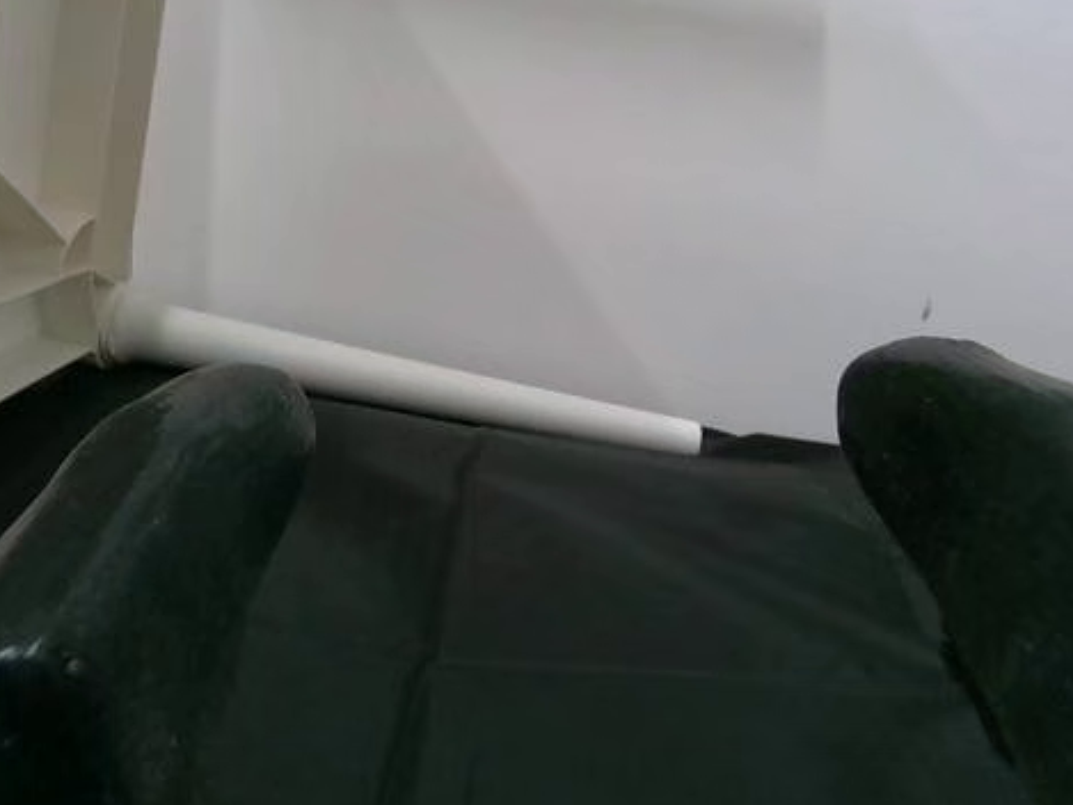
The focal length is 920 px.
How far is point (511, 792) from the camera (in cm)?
23.6
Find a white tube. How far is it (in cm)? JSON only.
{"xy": [140, 328], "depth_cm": 57.9}
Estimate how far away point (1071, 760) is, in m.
0.067
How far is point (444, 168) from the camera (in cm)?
60.1
